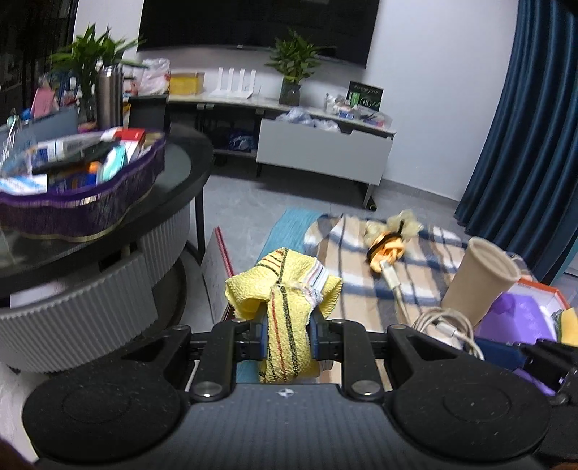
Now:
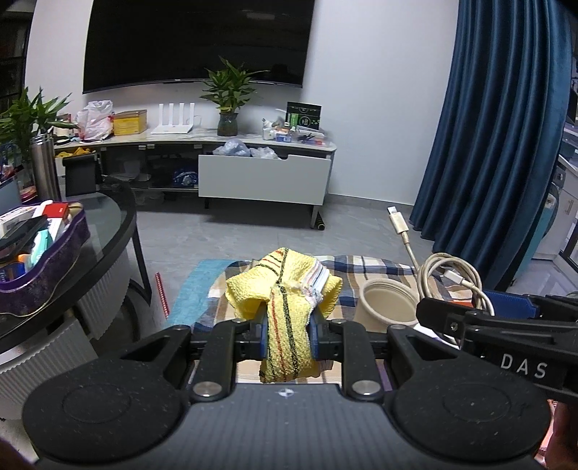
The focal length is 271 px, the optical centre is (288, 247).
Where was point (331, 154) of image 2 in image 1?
[391, 136]
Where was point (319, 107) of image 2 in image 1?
[380, 90]
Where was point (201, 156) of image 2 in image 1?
[263, 121]
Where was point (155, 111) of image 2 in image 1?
[213, 75]
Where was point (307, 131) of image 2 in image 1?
[367, 111]
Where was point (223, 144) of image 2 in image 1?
[287, 111]
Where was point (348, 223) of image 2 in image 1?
[398, 208]
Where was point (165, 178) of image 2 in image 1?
[220, 140]
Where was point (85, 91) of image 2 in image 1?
[139, 49]
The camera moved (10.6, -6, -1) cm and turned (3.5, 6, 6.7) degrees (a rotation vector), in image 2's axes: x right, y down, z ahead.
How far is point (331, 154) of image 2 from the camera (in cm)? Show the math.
Match in image 1: (391, 136)
Lens distortion: too large to triangulate
Estimated depth ≈ 124.4 cm
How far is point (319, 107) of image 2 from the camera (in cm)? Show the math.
Match in image 1: (380, 90)
Lens distortion: too large to triangulate
Estimated depth ≈ 133.8 cm
